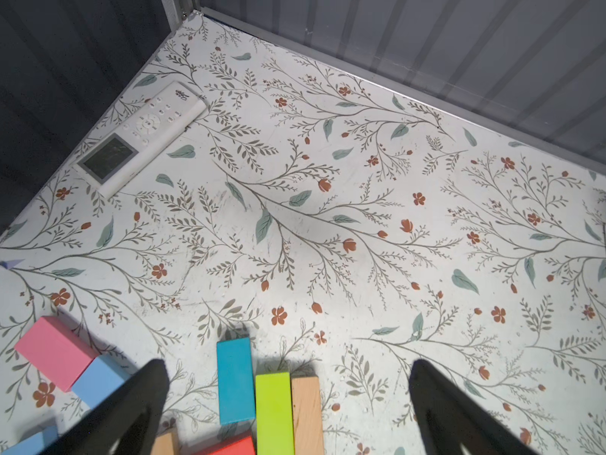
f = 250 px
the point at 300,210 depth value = 29.4cm
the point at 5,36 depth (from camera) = 22.6cm
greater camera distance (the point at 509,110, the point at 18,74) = the point at 509,110
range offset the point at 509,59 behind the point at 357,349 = 9.1cm
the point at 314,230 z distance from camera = 28.8cm
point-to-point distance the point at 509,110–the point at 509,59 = 7.7cm
